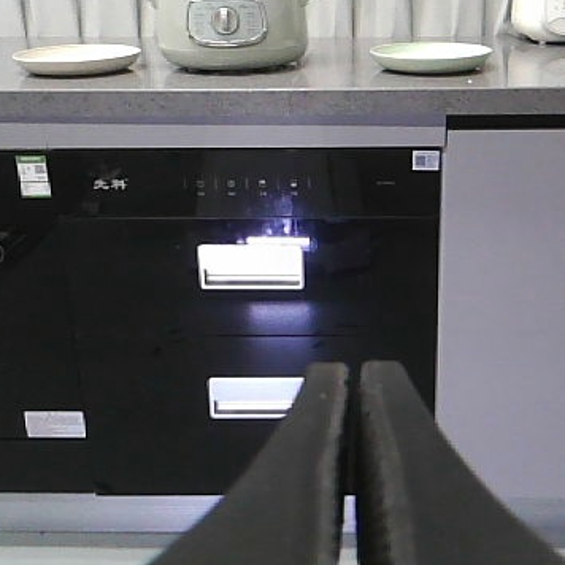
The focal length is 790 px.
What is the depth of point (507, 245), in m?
1.21
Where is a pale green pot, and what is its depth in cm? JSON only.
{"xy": [227, 23], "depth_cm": 126.1}
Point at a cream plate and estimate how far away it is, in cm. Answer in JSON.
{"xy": [78, 61], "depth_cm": 126.4}
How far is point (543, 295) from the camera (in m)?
1.24
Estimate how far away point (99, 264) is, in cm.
124.2
